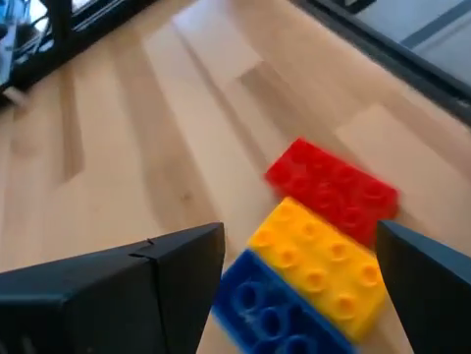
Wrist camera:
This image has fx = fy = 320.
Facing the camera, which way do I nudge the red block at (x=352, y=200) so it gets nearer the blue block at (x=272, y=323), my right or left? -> Right
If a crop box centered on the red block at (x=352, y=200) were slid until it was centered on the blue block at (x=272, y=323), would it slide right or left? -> Left
